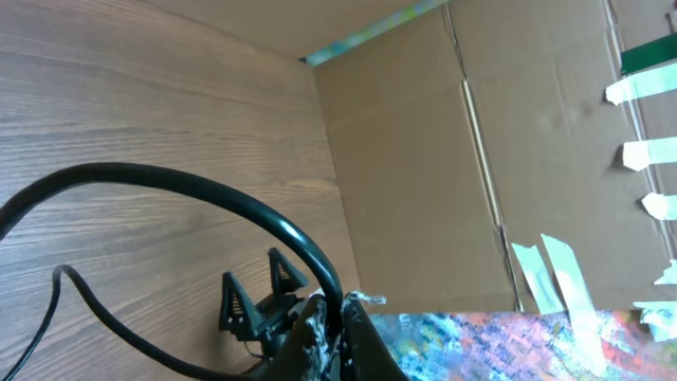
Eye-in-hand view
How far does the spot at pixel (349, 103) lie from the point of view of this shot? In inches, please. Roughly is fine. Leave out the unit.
42
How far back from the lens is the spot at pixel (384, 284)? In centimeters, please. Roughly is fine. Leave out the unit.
107
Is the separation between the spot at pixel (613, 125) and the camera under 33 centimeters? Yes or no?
no
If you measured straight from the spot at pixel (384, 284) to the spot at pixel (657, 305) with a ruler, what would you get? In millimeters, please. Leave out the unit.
641
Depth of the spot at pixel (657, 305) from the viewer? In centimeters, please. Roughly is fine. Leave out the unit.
74
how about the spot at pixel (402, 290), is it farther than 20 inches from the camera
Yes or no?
yes
